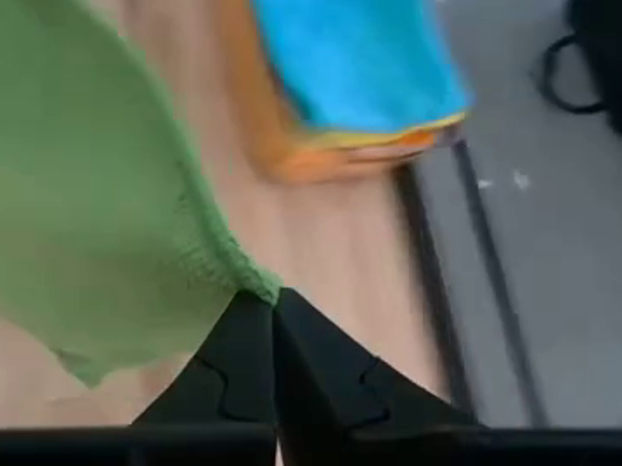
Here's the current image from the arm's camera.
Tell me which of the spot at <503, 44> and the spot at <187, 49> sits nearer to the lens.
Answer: The spot at <187, 49>.
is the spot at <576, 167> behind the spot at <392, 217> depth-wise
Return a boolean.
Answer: True
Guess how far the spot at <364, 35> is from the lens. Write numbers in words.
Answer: Fifty centimetres.
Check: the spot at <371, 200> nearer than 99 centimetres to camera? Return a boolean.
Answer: True
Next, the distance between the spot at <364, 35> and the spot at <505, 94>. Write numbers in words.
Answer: One hundred ninety-six centimetres.
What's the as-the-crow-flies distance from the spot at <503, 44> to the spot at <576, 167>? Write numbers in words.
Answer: Fifty-seven centimetres.
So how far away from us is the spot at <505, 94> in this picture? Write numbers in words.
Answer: Two hundred twenty-nine centimetres.
